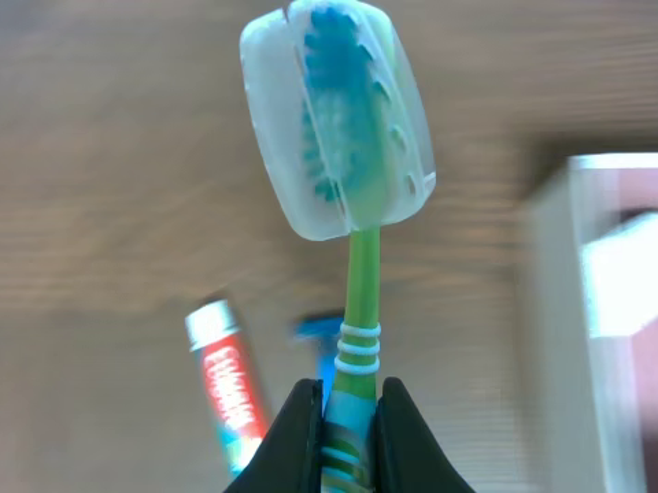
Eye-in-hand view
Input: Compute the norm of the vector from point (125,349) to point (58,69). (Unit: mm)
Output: 226 millimeters
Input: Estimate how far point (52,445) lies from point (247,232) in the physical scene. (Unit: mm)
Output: 184 millimeters
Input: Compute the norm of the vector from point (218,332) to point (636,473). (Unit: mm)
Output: 268 millimeters
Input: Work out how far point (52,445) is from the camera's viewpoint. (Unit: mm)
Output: 285 millimeters
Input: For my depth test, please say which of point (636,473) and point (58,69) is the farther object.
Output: point (58,69)
